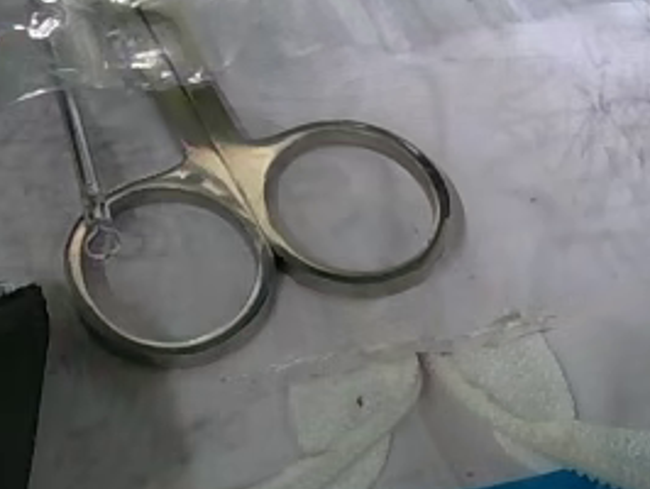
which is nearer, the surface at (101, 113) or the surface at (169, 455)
surface at (169, 455)
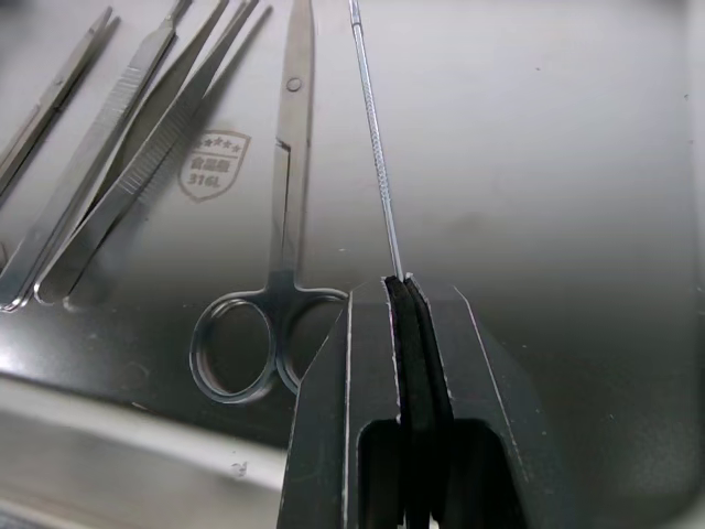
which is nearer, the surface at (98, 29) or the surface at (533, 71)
surface at (533, 71)
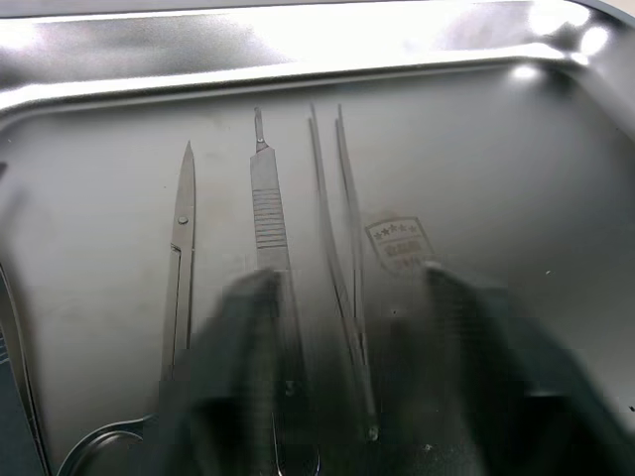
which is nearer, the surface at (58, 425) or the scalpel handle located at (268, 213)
surface at (58, 425)
